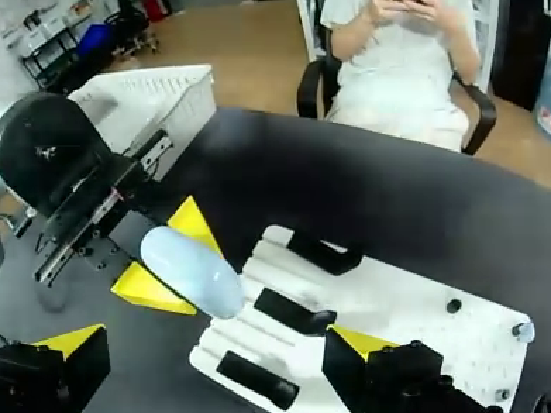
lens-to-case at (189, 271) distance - 0.116m
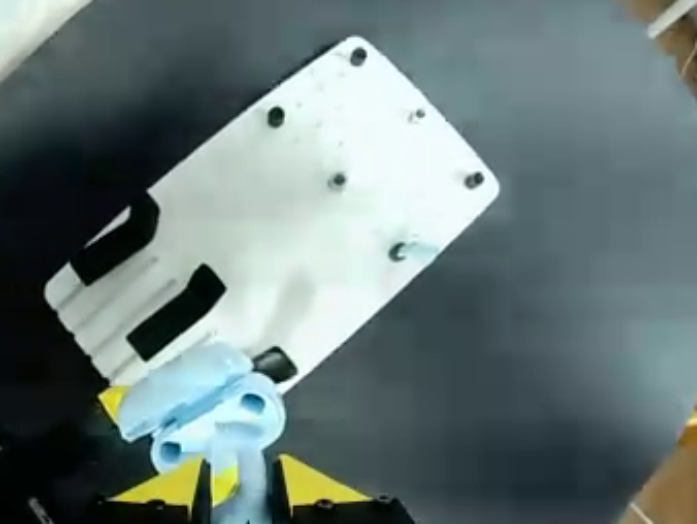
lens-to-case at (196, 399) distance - 0.128m
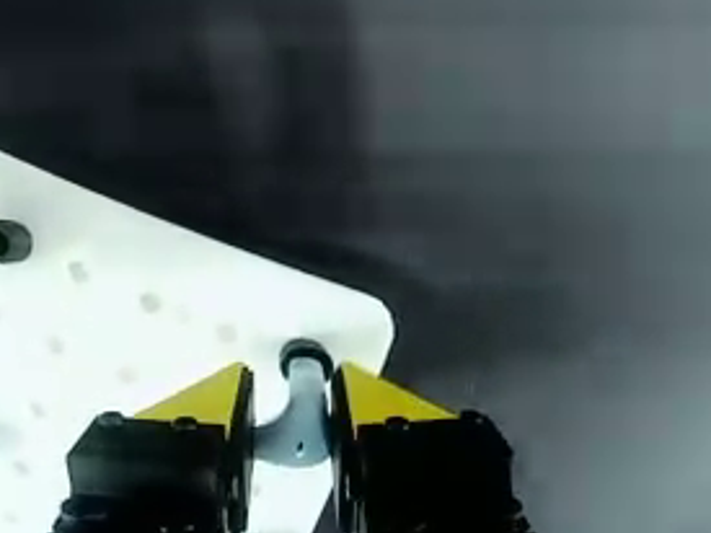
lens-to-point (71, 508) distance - 0.070m
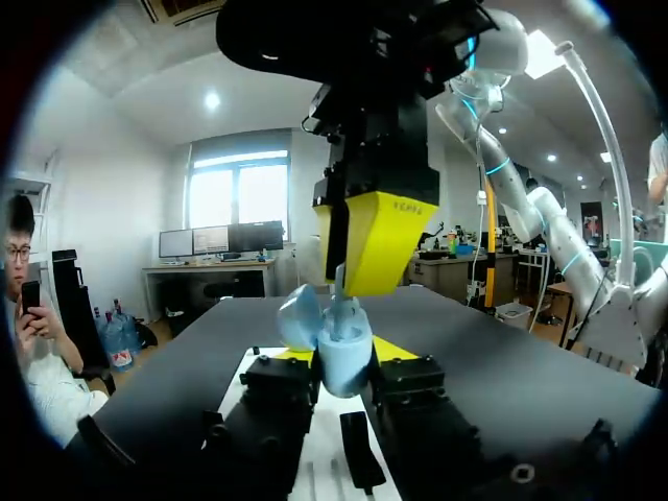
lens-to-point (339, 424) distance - 0.163m
